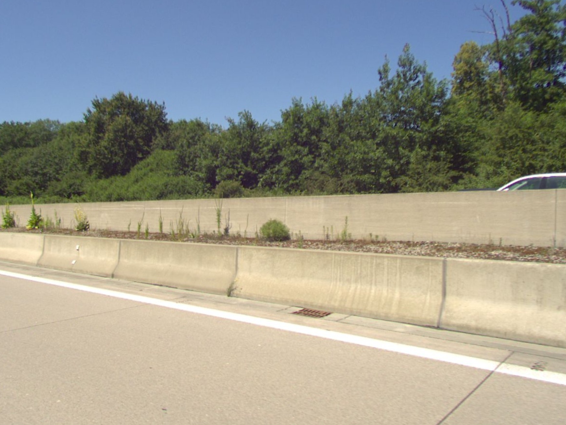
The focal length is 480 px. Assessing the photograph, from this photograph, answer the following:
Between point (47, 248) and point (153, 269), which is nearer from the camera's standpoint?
point (153, 269)

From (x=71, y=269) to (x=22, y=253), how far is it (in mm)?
2986

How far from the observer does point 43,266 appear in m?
12.1

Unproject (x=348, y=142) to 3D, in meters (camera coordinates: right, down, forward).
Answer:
(4.62, -4.89, 35.40)

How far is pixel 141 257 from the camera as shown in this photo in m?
9.91

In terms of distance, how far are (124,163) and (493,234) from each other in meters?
59.5

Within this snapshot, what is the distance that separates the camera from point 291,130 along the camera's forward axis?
4162cm

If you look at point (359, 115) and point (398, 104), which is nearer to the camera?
point (398, 104)

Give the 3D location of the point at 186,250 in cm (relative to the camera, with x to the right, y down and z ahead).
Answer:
(-183, 70, 907)

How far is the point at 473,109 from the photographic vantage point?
4049 cm

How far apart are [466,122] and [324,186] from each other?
1035 centimetres

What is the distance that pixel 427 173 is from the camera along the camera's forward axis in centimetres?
3346

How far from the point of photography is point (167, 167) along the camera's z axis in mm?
52584

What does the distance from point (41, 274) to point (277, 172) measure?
3453 cm

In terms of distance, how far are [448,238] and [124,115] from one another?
204 ft

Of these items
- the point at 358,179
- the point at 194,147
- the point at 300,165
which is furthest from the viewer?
the point at 194,147

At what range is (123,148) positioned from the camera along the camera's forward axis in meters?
61.0

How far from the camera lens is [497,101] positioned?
231 ft

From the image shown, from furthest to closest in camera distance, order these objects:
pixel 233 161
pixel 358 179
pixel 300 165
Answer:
pixel 233 161 → pixel 300 165 → pixel 358 179

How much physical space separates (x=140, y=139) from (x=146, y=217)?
193 feet

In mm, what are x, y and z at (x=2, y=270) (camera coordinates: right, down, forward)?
(-7154, 1432, 11779)

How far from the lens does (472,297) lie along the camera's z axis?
2.24m

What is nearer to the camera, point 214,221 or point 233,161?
point 214,221
